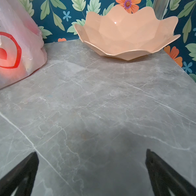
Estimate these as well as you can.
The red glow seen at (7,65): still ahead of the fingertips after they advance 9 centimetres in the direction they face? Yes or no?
yes

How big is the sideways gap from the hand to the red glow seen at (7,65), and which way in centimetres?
left by 17.5 centimetres

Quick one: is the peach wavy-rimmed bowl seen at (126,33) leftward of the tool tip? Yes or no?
no

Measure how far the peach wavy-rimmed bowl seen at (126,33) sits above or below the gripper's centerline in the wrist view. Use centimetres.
up by 9.3 centimetres

